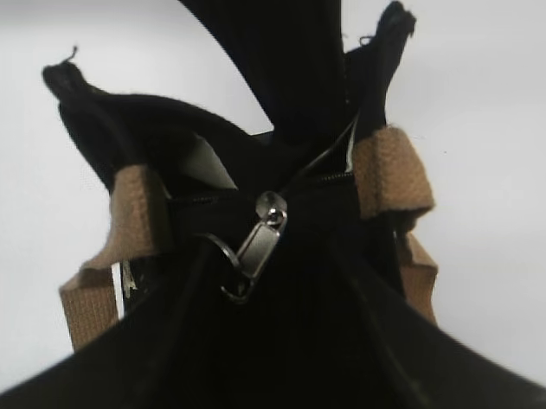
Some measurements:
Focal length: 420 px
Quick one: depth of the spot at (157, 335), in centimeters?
7.6 centimeters.

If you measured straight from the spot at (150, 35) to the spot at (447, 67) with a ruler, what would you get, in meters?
0.263 meters.

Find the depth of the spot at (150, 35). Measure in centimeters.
36.4 centimeters.

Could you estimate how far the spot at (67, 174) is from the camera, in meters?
0.328 meters.

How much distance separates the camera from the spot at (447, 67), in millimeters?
377 millimeters.

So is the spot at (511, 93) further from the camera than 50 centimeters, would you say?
No.

